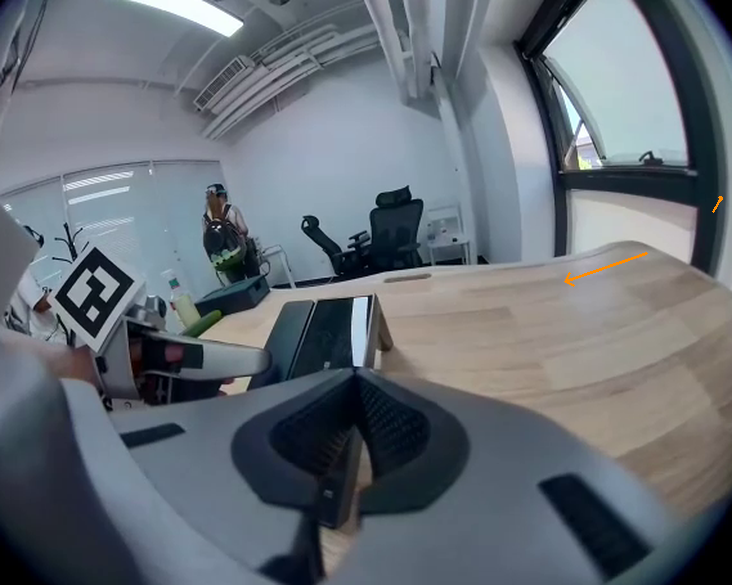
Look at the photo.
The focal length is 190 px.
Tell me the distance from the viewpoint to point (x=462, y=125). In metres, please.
1.33 m.
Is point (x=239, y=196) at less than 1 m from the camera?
No.
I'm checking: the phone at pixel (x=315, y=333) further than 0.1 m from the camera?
Yes.
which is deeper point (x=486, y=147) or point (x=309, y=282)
Point (x=309, y=282).
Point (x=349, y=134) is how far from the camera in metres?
1.81 m.
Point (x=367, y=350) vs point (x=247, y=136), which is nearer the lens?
Point (x=367, y=350).
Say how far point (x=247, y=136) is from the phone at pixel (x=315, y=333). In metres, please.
3.40 m.
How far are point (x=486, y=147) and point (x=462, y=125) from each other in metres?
0.50 m.
